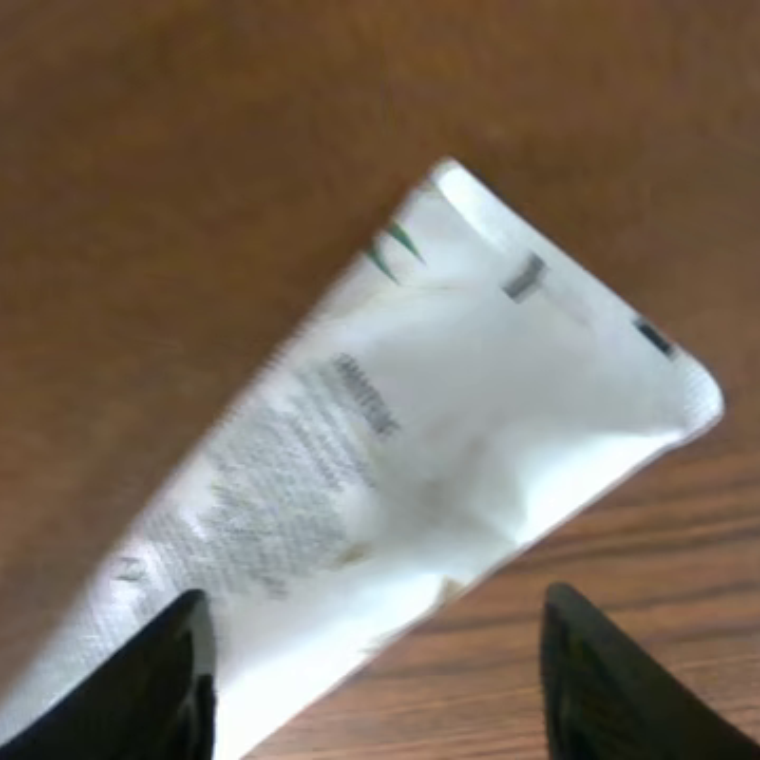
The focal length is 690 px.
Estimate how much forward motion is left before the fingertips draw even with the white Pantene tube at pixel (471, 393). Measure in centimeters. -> 5.8 cm
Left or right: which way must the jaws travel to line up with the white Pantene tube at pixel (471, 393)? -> right
